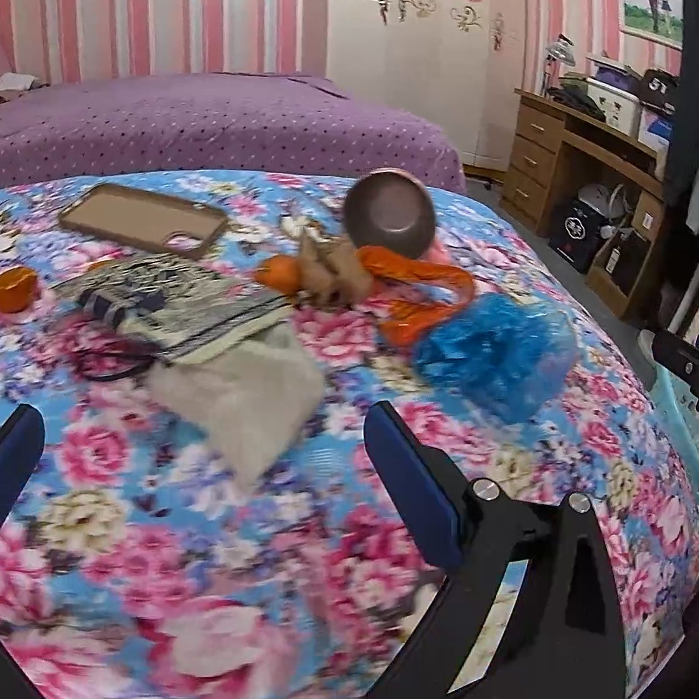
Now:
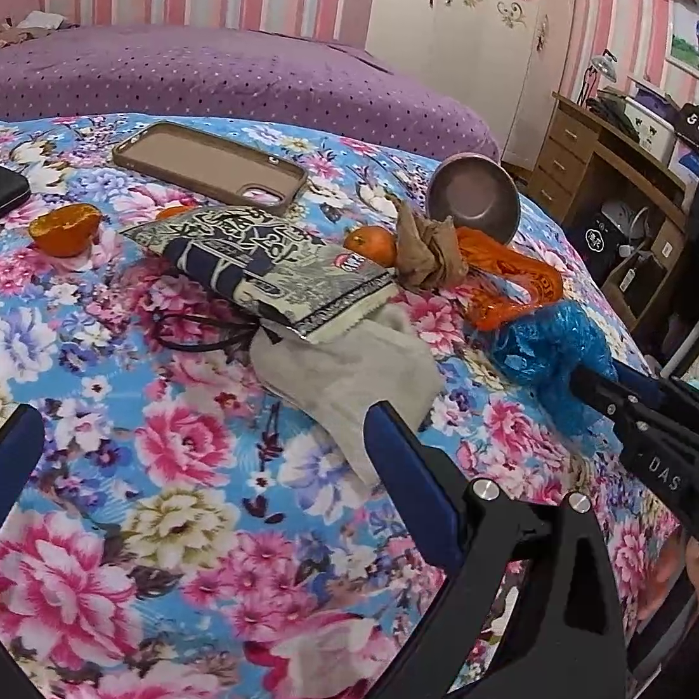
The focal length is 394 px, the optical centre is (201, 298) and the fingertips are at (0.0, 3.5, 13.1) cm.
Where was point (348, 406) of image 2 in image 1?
[230, 417]
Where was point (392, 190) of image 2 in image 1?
[316, 217]
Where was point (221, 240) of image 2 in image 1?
[123, 287]
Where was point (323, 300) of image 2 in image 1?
[200, 327]
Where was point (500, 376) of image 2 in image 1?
[416, 378]
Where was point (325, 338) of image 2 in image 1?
[197, 360]
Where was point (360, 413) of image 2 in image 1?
[241, 424]
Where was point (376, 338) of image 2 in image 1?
[255, 356]
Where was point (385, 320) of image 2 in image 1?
[274, 339]
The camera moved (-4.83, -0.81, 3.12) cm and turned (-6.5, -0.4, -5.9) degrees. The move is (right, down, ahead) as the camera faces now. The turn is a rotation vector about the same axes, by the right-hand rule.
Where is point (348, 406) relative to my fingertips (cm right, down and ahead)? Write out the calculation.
Match in image 1: (230, 417)
Lens distortion: too large to triangulate
Depth by eye ≈ 14.2 cm
Right of the camera ≈ 5.8 cm
Down from the camera ≈ 4.2 cm
From the fingertips = (right, down, depth) − fingertips = (5.8, 4.2, 14.2) − (0.0, 3.5, 13.1) = (5.8, 0.7, 1.1) cm
Between the fingers? no
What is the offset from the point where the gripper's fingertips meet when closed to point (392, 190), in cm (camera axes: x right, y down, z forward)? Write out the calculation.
Match in image 1: (316, 217)
Lens distortion: too large to triangulate
Depth by eye ≈ 30.0 cm
Right of the camera ≈ 16.4 cm
Down from the camera ≈ -9.3 cm
From the fingertips = (right, down, depth) − fingertips = (16.4, -9.3, 30.0) − (0.0, 3.5, 13.1) = (16.4, -12.8, 16.9) cm
Between the fingers? no
